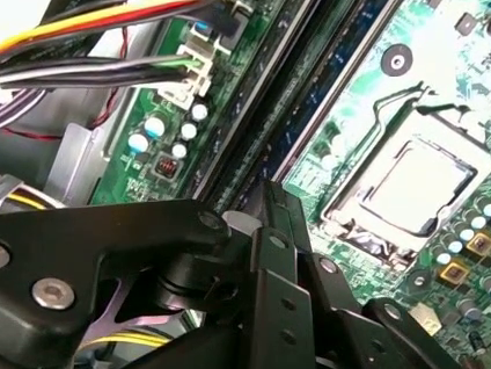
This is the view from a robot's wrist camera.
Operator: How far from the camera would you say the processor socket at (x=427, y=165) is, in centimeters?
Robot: 18.9cm
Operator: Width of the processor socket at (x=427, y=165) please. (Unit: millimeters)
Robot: 66mm
